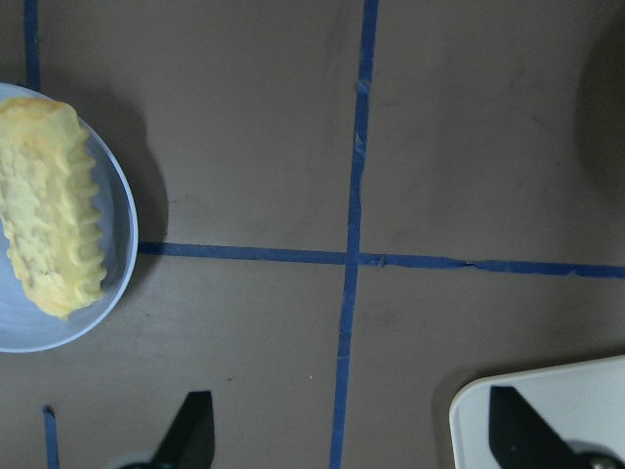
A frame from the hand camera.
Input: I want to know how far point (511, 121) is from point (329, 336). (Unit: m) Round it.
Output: approximately 0.22 m
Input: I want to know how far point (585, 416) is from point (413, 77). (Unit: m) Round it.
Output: approximately 0.31 m
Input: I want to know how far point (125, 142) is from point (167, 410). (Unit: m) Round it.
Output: approximately 0.22 m
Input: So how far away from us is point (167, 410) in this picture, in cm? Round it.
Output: approximately 38 cm
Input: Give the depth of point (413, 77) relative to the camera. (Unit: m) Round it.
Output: approximately 0.33 m
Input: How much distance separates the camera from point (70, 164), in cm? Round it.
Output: approximately 29 cm
